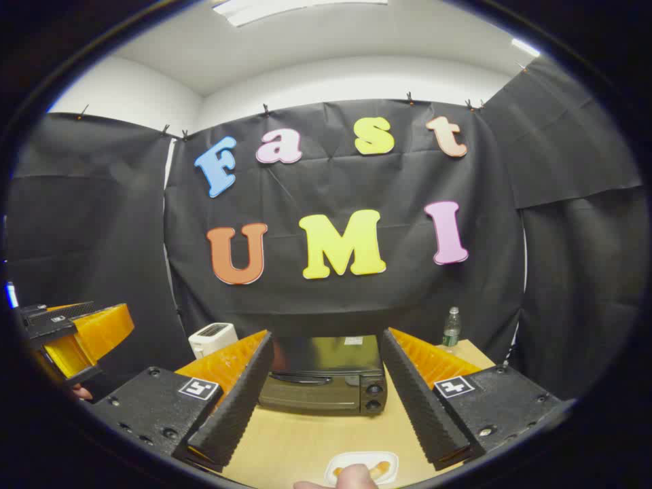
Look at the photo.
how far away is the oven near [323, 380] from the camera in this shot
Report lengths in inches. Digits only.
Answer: 14.5
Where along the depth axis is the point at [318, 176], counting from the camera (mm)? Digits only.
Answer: 945
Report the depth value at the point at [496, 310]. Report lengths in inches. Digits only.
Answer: 31.1
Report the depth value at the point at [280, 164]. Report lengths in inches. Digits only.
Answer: 37.6
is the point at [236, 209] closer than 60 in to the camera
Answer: yes
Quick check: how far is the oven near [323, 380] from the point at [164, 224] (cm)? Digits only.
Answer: 99.2
